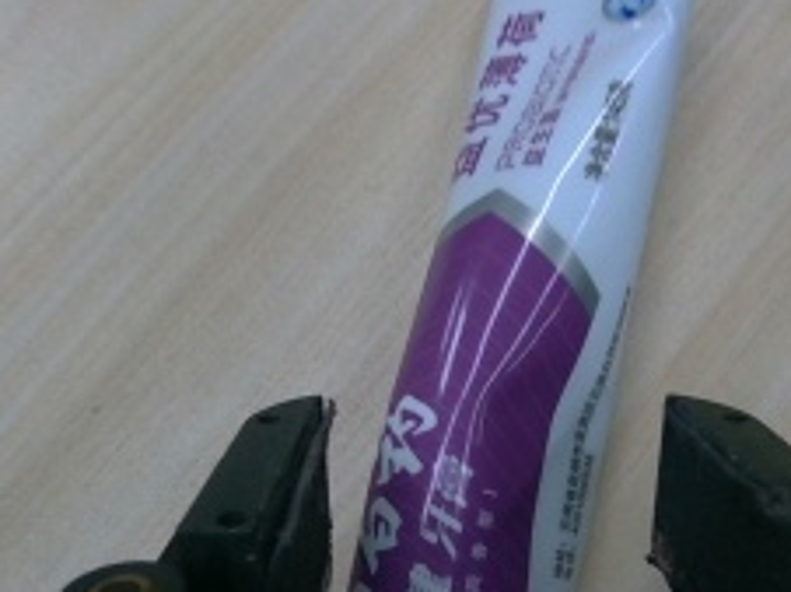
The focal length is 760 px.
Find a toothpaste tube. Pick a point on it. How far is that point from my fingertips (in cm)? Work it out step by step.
Where the fingertips would meet: pixel (498, 450), depth ≈ 11.4 cm
Toothpaste tube: pixel (502, 390), depth ≈ 10.4 cm
Forward = object depth − fingertip depth = 10.4 − 11.4 = -1.0 cm
Right of the fingertips ≈ 0.0 cm
Down from the fingertips ≈ -0.9 cm
Straight-line distance = √(forward² + right² + down²) = √((-1.0)² + 0.0² + (-0.9)²) = 1.3 cm
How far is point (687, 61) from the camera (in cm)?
14.3
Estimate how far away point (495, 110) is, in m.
0.12
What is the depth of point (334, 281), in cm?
13.8
